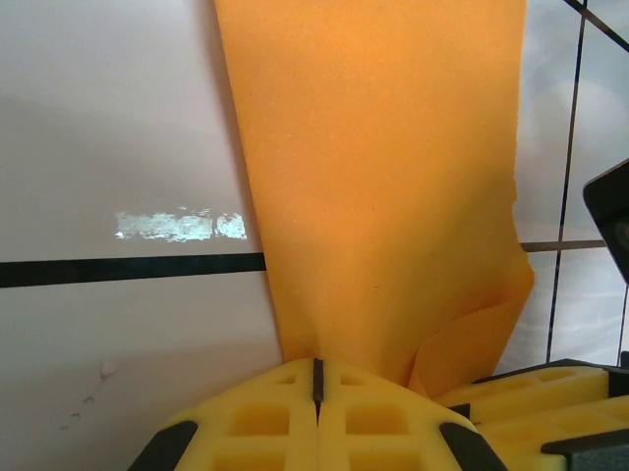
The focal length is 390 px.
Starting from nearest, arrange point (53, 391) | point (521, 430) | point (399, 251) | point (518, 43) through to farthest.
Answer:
1. point (53, 391)
2. point (521, 430)
3. point (399, 251)
4. point (518, 43)

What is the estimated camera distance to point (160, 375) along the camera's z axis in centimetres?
7.4

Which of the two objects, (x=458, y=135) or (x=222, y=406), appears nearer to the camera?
(x=222, y=406)

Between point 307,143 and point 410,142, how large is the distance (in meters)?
0.035

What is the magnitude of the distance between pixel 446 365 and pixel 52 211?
0.118 m

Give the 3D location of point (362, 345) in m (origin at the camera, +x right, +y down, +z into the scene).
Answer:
(0.013, 0.029, 0.105)

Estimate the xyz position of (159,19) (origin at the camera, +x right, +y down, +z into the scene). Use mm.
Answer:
(-27, -39, 68)

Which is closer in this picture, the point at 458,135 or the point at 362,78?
the point at 362,78

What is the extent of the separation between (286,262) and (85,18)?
0.057 meters

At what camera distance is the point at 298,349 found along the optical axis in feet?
0.302

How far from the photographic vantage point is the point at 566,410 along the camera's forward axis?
0.298ft

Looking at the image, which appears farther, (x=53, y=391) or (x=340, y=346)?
(x=340, y=346)

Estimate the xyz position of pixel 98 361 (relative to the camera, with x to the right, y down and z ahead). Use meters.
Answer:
(-0.038, 0.022, 0.068)

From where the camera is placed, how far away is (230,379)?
0.272 ft

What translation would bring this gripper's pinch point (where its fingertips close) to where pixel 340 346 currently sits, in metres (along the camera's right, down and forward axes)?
(0.006, -0.006, 0.006)

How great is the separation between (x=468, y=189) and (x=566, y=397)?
0.066 meters

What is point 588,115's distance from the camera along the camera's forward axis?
6.94 inches

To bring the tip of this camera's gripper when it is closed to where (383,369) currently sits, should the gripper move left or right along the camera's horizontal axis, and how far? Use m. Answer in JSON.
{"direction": "right", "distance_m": 0.019}

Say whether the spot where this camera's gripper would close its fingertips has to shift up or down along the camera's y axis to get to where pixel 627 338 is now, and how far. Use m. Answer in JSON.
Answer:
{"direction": "down", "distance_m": 0.029}

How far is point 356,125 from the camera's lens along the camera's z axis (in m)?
0.094

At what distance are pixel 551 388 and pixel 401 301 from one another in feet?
0.160

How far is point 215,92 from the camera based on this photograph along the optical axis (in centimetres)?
7.5

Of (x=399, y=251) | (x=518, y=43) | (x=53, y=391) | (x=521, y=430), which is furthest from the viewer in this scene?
(x=518, y=43)

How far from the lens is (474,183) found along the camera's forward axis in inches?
5.03

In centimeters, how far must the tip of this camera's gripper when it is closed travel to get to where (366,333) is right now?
1.9

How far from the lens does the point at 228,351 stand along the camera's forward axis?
8.2cm
